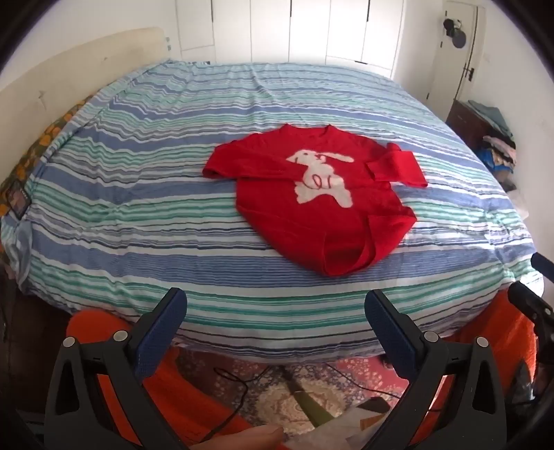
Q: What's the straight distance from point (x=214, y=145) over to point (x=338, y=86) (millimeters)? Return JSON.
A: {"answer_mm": 822}
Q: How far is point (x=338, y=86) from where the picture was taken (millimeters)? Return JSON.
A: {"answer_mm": 919}
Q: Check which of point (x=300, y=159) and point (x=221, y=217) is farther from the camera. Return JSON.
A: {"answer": "point (x=300, y=159)"}
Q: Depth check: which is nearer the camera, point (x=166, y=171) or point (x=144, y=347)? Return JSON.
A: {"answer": "point (x=144, y=347)"}
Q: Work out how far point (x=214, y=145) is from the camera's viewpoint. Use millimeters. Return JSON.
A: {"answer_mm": 542}
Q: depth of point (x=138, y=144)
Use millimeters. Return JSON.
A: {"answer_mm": 553}
